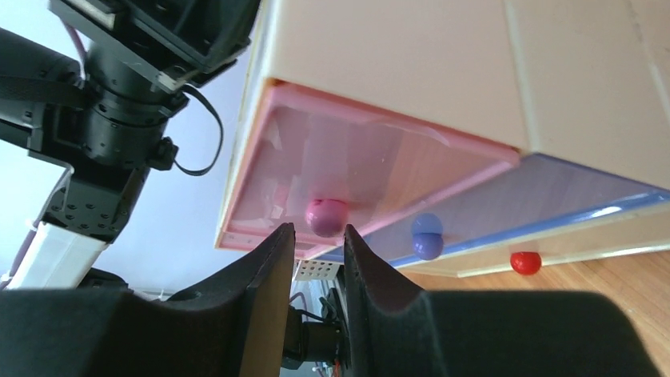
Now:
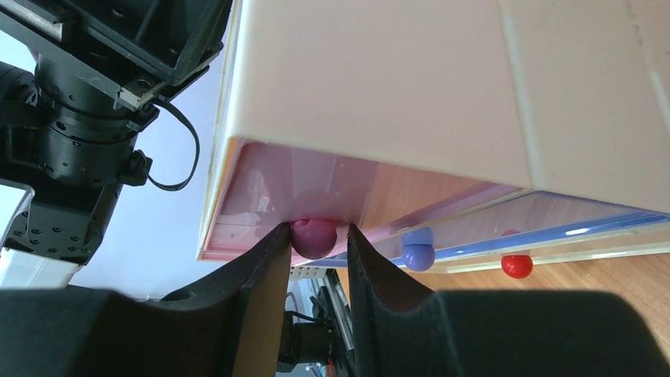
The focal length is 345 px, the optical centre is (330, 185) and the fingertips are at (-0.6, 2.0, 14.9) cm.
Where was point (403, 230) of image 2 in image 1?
[412, 215]
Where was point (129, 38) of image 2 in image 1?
[170, 29]
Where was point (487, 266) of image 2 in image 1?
[499, 269]
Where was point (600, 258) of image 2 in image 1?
[608, 258]
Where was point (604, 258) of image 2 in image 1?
[612, 258]
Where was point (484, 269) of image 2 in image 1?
[495, 271]
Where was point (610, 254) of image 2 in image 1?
[618, 255]
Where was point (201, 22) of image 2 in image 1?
[233, 15]
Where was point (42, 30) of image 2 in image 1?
[96, 19]
